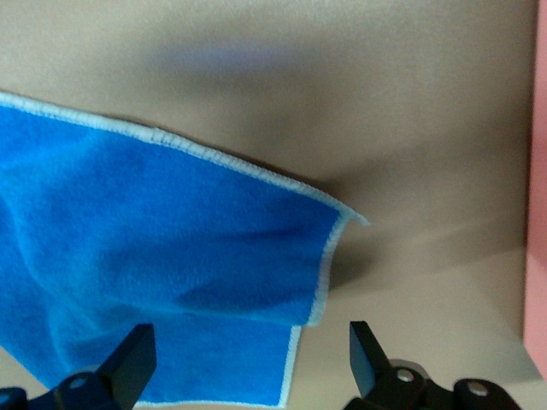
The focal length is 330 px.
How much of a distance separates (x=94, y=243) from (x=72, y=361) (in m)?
0.108

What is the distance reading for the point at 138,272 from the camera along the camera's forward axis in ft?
0.542

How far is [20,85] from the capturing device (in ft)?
0.466

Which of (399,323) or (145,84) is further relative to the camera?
(399,323)

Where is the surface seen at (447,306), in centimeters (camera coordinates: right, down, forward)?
(10.3, 6.0, 19.7)

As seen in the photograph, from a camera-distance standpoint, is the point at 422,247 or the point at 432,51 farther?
the point at 422,247

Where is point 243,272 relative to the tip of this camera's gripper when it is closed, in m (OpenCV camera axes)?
(-0.005, -0.027, 0.002)

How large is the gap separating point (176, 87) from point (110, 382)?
11.5 centimetres

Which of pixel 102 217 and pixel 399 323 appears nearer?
pixel 102 217

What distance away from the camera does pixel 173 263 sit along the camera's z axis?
167 mm

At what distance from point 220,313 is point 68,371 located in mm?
139

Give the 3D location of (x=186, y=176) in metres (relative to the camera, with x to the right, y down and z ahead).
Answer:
(-0.042, -0.014, 0.158)

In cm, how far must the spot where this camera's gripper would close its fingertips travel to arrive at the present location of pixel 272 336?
5.5

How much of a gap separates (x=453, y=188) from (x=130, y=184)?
15.6cm

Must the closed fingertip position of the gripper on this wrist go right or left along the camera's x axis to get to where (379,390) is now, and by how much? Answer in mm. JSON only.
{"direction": "right", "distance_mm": 42}

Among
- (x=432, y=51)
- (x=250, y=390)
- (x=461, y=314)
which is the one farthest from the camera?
(x=250, y=390)

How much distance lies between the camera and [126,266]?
16.6 cm

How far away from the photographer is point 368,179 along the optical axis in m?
0.158

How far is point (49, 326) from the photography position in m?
0.205

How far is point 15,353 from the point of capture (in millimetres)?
215

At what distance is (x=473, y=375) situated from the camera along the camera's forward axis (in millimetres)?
229

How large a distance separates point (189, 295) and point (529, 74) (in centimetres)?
17.8

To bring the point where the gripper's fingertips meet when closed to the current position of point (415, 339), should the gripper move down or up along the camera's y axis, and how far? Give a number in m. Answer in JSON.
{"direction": "down", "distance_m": 0.026}

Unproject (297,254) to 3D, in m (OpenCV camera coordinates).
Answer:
(0.012, 0.025, 0.171)

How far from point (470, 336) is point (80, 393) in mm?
216

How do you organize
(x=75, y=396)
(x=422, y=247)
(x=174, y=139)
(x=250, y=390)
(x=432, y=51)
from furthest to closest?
(x=250, y=390) > (x=422, y=247) > (x=174, y=139) > (x=432, y=51) > (x=75, y=396)

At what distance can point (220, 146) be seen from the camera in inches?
6.03
